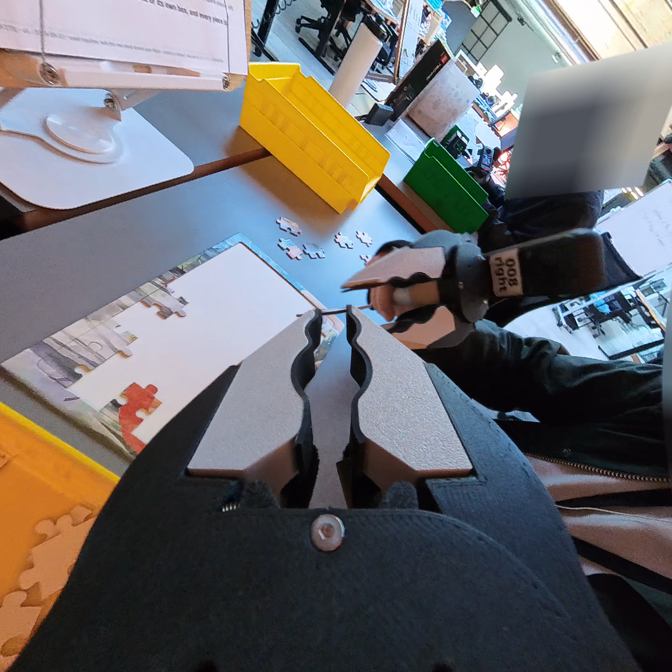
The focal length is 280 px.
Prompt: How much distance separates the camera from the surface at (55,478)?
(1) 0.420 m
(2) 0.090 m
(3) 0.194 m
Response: (3)

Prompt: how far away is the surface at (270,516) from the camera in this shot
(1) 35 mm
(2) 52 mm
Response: (2)

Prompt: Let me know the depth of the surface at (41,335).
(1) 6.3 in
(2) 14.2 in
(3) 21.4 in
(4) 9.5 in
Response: (4)

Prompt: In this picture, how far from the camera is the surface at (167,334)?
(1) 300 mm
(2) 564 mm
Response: (1)

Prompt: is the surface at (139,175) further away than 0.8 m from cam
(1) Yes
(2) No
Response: (2)

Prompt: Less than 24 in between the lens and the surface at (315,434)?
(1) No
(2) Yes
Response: (2)

